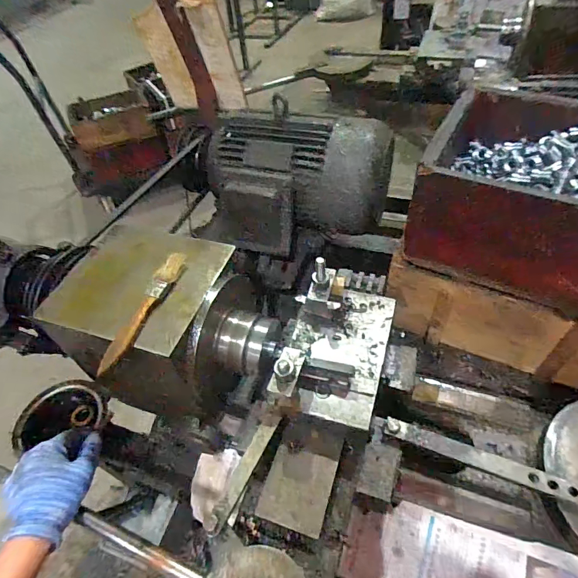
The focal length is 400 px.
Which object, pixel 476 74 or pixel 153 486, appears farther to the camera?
pixel 476 74

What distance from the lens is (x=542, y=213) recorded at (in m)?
0.471

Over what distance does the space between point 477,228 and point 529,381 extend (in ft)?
0.923

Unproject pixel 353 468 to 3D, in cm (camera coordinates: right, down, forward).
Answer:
(7.0, 19.5, 43.2)

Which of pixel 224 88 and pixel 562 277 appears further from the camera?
pixel 224 88

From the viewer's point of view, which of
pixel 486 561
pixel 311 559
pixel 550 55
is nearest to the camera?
pixel 311 559

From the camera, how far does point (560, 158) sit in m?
0.532

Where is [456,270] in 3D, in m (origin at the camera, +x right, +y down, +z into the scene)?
(0.236, -0.026, 0.562)

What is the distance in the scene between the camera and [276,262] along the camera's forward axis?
2.297 feet

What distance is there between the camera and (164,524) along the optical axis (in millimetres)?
604

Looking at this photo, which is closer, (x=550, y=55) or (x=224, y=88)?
(x=224, y=88)

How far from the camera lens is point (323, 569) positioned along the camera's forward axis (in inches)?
15.06

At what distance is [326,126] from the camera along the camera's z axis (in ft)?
2.118

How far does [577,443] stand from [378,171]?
1.443ft

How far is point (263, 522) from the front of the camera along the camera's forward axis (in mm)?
405

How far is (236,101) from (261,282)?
0.448 metres

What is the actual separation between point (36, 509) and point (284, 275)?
461mm

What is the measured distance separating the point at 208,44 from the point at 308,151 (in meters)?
0.358

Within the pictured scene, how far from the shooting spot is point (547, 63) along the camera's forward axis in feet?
3.241

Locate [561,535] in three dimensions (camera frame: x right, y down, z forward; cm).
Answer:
(27.8, 25.2, 40.7)

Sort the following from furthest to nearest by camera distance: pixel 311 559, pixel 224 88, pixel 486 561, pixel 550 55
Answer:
pixel 550 55, pixel 224 88, pixel 486 561, pixel 311 559

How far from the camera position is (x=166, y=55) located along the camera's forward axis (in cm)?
84.7

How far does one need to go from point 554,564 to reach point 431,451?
19.6 centimetres
